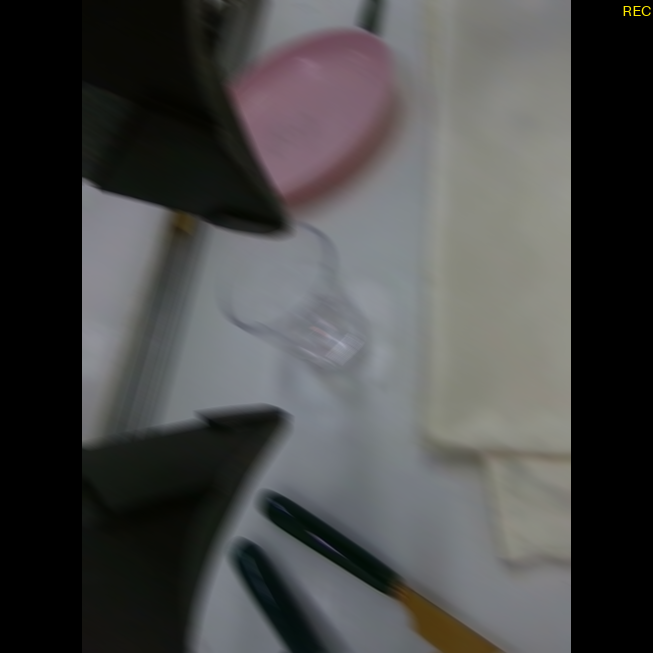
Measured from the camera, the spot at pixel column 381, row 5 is 40 cm away.
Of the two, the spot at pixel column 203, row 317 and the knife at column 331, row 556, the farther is the spot at pixel column 203, row 317.
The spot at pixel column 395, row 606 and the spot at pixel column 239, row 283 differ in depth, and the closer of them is the spot at pixel column 395, row 606.
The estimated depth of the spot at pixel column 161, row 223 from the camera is 38 cm.
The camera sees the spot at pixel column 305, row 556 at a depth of 21 cm.
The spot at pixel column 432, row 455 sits 20 cm from the camera.
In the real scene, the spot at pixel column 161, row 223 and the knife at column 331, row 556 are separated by 33 cm, point to point.
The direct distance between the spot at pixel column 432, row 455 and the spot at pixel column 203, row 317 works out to 20 cm.
